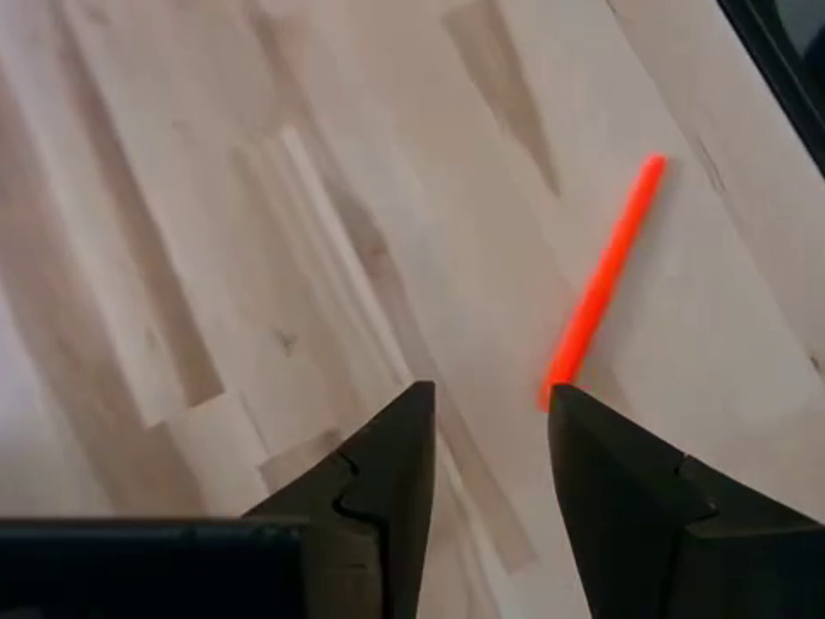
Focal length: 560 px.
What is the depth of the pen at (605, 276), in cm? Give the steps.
Physical size ≈ 13.9 cm
Edge pixels: (543, 410), (662, 154)
Size in the image = √((662 − 543)² + (410 − 154)²) = 282 px
Depth = focal length × physical size ÷ size in the image = 560 × 13.9 ÷ 282 = 27.6 cm
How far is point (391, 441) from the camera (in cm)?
7.8
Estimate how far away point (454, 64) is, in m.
0.293
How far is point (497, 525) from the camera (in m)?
0.265
